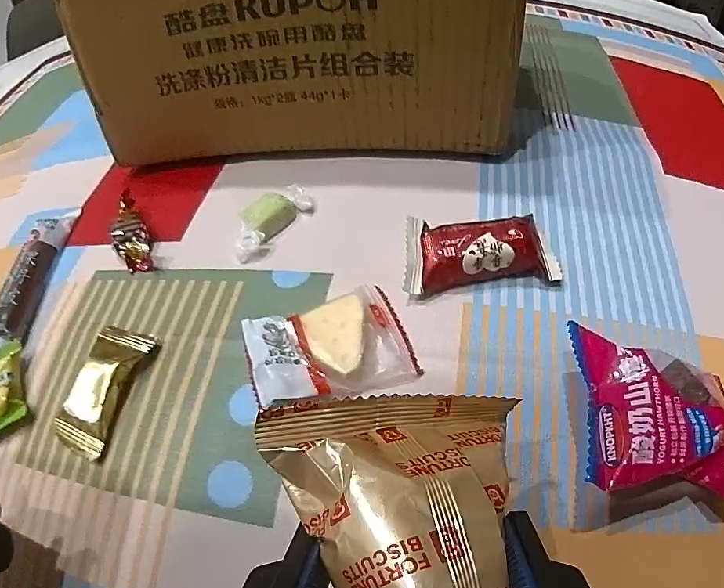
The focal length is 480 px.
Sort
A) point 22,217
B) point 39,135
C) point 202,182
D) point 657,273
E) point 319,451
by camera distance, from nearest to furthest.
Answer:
point 319,451 → point 657,273 → point 202,182 → point 22,217 → point 39,135

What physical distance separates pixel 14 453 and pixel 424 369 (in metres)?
0.190

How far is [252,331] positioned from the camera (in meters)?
0.183

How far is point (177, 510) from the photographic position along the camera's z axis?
0.497 ft

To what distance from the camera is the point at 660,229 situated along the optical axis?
212 mm

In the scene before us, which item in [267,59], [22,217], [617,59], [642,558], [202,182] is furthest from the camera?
[617,59]

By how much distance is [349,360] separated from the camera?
0.172 meters

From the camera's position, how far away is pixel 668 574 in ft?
0.381

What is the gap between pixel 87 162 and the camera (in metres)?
0.313

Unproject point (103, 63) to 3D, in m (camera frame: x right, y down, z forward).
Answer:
(-0.143, -0.134, 0.218)

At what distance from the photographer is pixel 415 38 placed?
198 millimetres

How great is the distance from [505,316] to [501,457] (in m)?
0.087

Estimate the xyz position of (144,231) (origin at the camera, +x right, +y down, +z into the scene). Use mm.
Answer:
(-112, -36, 232)

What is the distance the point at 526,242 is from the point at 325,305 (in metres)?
0.083

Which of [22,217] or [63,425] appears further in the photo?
[22,217]

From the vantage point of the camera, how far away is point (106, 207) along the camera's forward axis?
0.270 metres

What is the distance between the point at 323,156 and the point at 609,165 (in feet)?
0.527

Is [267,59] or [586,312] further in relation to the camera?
[267,59]

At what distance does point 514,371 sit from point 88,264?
0.224 m

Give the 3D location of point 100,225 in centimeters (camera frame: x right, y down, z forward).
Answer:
(-15.6, -4.8, 25.9)

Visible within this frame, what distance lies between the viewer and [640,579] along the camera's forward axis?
0.385ft

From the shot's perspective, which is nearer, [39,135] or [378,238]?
[378,238]

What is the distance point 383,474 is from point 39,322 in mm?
221
